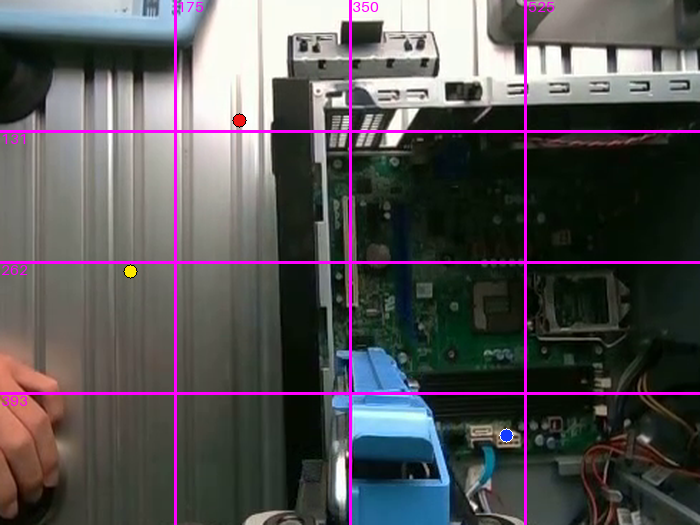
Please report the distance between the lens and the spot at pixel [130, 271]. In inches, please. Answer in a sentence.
The camera is separated from the spot at pixel [130, 271] by 17.7in.

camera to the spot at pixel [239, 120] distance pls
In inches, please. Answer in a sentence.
Looking through the camera, the spot at pixel [239, 120] is about 18.1in away.

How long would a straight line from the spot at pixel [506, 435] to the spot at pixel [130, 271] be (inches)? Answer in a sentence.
Taking depth into account, the spot at pixel [506, 435] and the spot at pixel [130, 271] are 12.7in apart.

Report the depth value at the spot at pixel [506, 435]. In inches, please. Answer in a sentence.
The scene depth at the spot at pixel [506, 435] is 17.2in.

